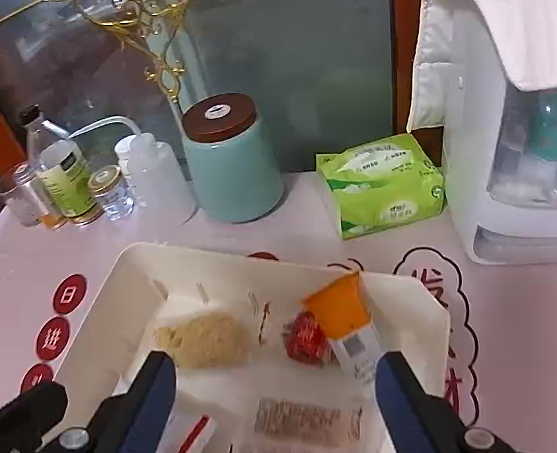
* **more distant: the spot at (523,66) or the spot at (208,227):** The spot at (208,227)
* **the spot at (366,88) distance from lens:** 500 mm
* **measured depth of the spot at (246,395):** 351 mm
